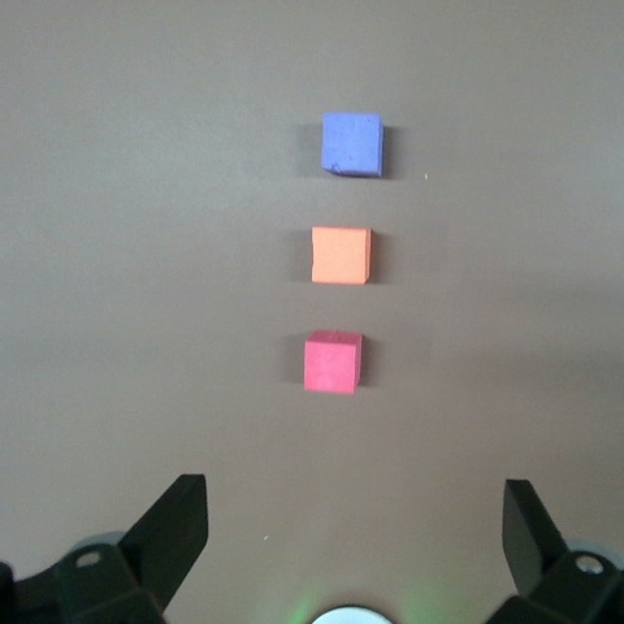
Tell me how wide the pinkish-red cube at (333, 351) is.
Somewhere near 6.5 centimeters.
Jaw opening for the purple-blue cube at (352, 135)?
6.4 centimeters wide.
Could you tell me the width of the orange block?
Just about 6.2 centimeters.
